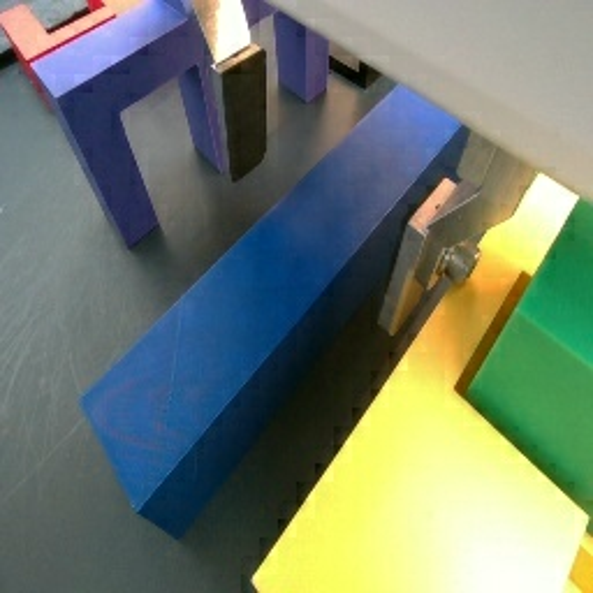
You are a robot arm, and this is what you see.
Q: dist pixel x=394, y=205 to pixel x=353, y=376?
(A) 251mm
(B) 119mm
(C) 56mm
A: C
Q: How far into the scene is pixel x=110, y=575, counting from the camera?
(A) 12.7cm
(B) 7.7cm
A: A
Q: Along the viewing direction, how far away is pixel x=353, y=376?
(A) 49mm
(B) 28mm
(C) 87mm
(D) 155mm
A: D
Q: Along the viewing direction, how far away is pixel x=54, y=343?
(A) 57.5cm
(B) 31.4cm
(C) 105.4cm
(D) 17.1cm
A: D
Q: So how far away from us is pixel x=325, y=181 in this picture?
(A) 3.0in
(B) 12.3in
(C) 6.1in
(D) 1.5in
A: C
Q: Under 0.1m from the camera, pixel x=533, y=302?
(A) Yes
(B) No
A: A
